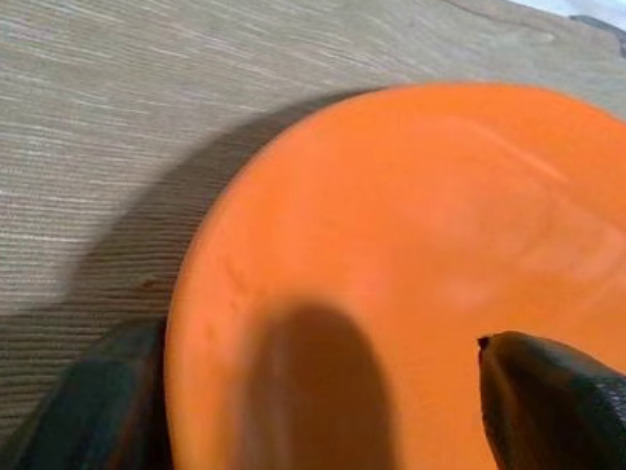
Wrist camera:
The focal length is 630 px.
What's the camera's distance to point (268, 258) (mm)? Answer in JSON. -> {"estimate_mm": 114}
distance from point (622, 402) to point (571, 192) (mm)? Answer in JSON. -> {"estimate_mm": 113}
Is point (594, 198) more remote from the camera than point (240, 228)? Answer in JSON. -> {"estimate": true}
Am I right that point (551, 424) is closer to the camera than point (62, 143), or not? Answer in JSON. -> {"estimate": true}
